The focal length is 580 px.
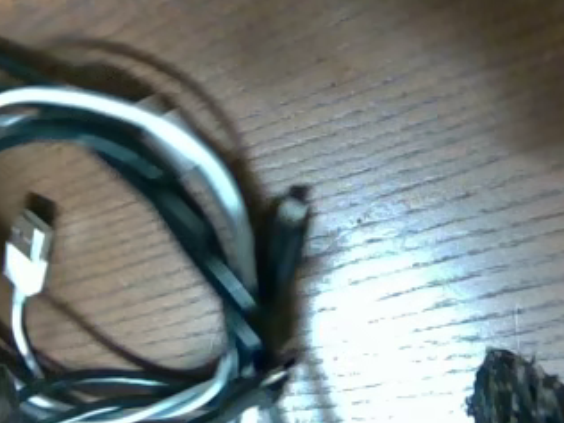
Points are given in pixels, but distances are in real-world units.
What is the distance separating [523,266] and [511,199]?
1.7 cm

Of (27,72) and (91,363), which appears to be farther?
(91,363)

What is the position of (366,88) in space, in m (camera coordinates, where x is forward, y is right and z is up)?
(0.141, 0.020, 0.030)

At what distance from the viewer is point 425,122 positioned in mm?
140

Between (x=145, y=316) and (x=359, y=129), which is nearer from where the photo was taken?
(x=359, y=129)

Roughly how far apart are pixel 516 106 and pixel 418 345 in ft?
0.22

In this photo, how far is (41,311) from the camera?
191mm

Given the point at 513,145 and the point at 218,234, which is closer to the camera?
the point at 513,145

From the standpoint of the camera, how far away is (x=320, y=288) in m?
0.16

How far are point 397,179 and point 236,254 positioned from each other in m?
0.05

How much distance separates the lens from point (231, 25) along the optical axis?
145 mm

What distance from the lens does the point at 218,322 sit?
17.3 centimetres

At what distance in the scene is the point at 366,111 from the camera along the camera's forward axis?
143 millimetres

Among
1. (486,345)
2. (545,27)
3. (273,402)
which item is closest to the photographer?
(545,27)

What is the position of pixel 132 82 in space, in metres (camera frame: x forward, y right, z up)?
(0.156, -0.041, 0.035)

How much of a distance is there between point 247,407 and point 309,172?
7.4 cm

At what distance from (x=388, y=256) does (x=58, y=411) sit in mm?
127

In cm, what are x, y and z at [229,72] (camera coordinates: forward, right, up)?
(14.8, -1.4, 3.6)

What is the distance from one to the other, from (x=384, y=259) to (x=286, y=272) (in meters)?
0.03

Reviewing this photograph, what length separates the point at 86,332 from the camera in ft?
0.62

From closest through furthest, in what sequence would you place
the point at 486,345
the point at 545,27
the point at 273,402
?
the point at 545,27
the point at 486,345
the point at 273,402

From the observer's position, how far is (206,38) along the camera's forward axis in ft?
0.48

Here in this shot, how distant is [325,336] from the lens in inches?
6.49
